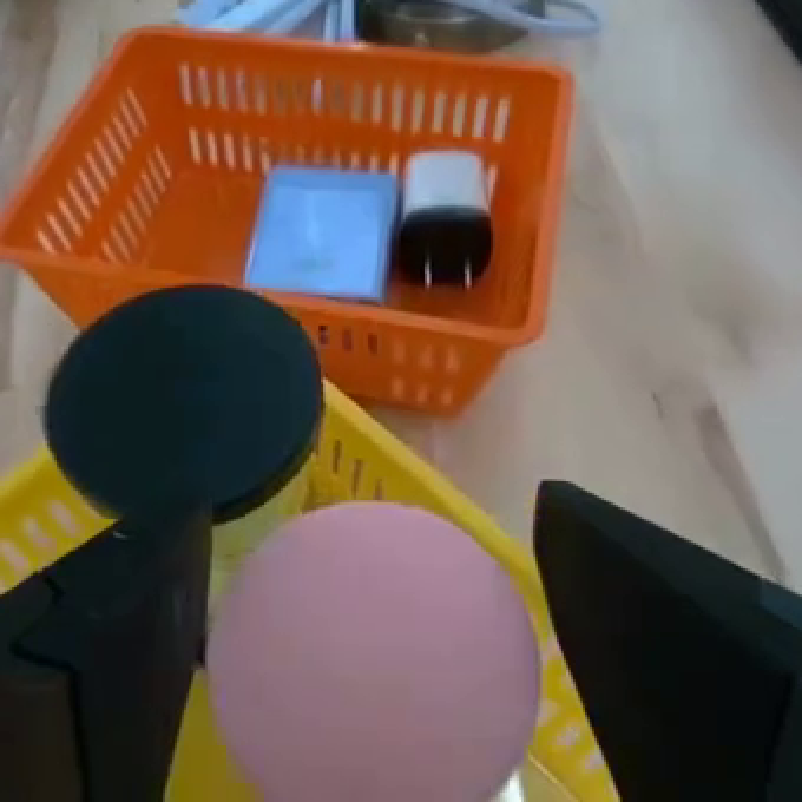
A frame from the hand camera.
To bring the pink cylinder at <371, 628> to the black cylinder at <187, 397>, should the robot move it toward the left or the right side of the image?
left

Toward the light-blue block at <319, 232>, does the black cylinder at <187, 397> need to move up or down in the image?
up

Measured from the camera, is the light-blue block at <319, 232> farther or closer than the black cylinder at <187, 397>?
farther

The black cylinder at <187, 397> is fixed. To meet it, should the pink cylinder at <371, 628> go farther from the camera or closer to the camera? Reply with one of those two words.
farther

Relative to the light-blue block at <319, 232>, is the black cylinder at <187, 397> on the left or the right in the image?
left

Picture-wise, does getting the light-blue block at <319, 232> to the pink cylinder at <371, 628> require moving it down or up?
down

